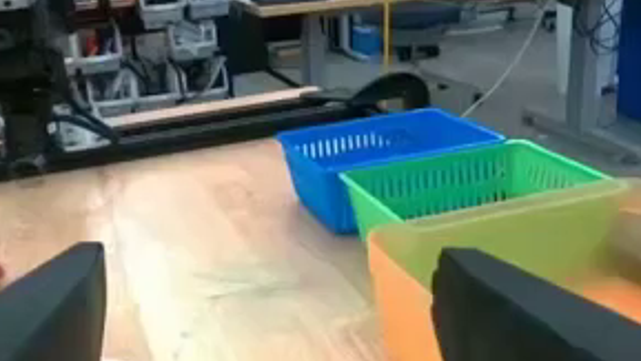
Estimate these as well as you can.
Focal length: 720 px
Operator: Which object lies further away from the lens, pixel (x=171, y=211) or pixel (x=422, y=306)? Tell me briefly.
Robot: Pixel (x=171, y=211), by depth.
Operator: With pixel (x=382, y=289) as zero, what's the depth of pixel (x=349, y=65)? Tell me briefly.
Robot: By about 400.4 centimetres.
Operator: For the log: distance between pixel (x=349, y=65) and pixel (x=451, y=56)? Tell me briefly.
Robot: Somewhere around 60.3 centimetres.
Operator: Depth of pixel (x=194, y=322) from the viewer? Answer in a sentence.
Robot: I'd estimate 44.7 centimetres.
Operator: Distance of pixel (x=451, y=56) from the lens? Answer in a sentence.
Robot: I'd say 444.4 centimetres.
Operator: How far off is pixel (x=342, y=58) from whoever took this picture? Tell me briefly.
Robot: Roughly 456.9 centimetres.
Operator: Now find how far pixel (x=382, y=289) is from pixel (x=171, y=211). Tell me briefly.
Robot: Straight line: 26.3 centimetres.
